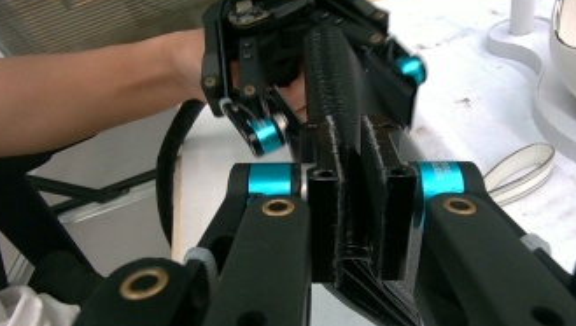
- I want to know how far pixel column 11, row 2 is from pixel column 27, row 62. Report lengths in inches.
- 58.9 in
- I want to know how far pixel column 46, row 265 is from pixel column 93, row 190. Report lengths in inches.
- 44.5 in
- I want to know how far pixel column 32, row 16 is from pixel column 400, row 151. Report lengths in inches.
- 71.8 in
